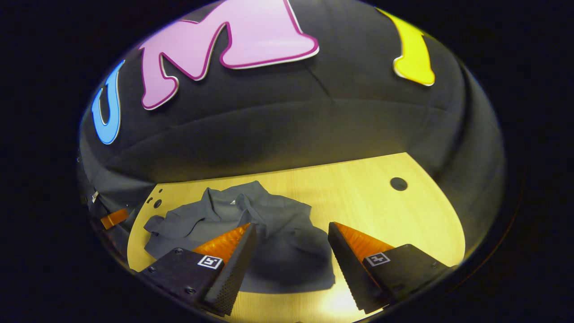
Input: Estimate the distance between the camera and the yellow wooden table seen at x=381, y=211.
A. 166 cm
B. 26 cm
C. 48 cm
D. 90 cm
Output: B.
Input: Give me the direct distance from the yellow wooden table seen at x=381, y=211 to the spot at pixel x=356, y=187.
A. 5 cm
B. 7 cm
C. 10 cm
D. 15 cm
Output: C.
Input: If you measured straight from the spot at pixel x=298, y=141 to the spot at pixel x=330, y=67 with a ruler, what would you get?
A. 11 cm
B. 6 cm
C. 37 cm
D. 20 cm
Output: D.
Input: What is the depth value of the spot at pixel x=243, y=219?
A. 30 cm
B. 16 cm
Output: A.
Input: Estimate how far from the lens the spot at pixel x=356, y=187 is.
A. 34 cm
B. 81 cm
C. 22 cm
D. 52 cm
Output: A.
